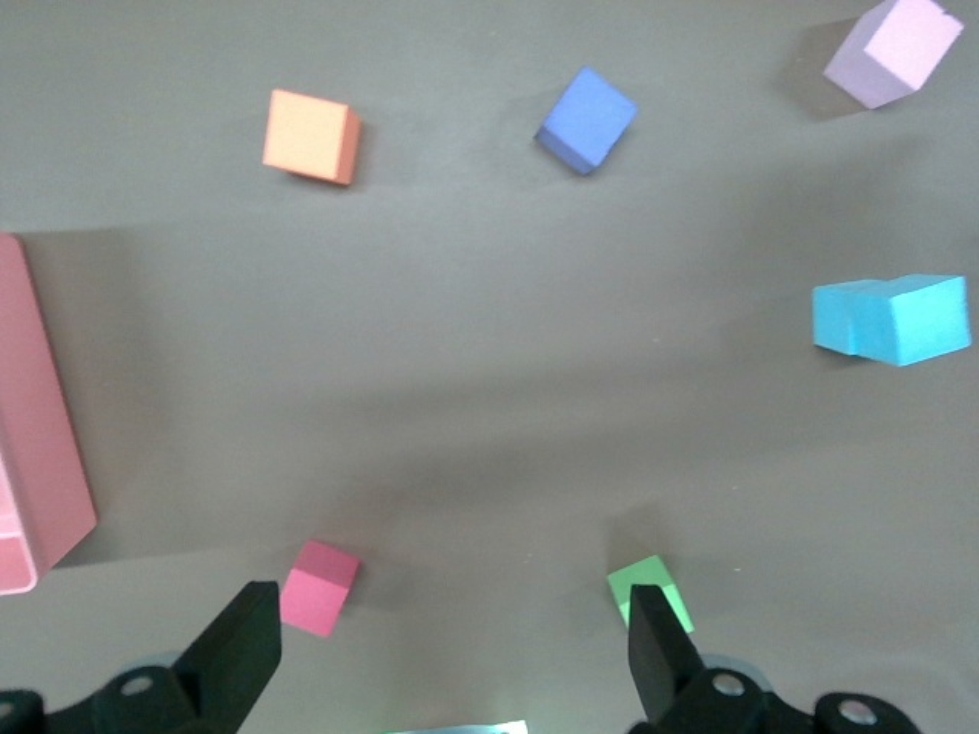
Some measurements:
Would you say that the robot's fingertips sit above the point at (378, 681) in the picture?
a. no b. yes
b
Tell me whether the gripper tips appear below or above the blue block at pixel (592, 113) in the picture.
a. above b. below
b
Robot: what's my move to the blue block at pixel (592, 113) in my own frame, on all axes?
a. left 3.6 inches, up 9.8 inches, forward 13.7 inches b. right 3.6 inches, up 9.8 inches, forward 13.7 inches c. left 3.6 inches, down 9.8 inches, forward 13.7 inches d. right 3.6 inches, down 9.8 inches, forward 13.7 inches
b
